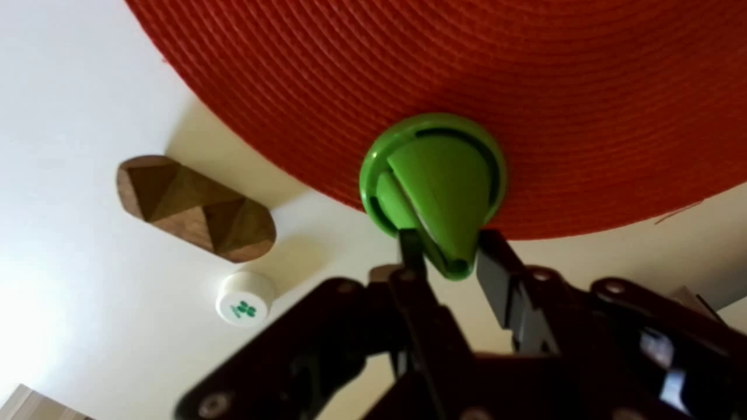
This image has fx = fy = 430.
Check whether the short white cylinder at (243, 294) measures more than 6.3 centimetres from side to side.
no
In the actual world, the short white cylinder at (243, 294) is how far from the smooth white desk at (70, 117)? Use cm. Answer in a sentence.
The direct distance between the short white cylinder at (243, 294) and the smooth white desk at (70, 117) works out to 11.8 centimetres.
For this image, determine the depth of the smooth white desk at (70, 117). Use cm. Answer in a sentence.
The z-distance from the camera to the smooth white desk at (70, 117) is 19.5 centimetres.
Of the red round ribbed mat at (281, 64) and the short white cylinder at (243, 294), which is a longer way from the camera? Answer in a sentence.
Ranking the red round ribbed mat at (281, 64) and the short white cylinder at (243, 294) by depth, the farther comes out as the short white cylinder.
